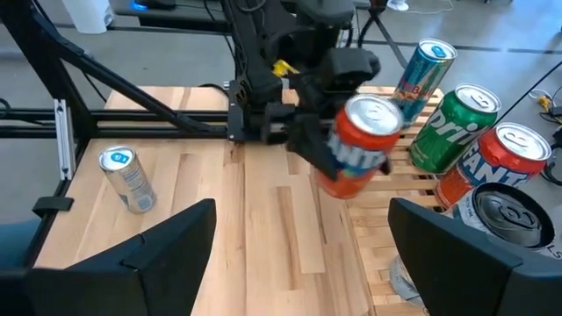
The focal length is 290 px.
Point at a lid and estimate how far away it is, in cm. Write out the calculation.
Position in the image: (373, 114)
Endpoints: (346, 104), (401, 125)
Apparent span = √((401 − 346)² + (125 − 104)²) = 59 px
Actual span ≈ 5.5 cm
Distance from the camera = focal length × actual span ÷ apparent span = 290 × 5.5 ÷ 59 = 27.0 cm
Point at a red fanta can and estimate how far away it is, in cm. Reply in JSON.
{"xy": [363, 136], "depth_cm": 26.4}
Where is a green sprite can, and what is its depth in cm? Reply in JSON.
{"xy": [463, 117], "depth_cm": 33.8}
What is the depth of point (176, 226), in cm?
8.0
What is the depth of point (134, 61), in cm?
206.8
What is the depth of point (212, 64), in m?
2.13
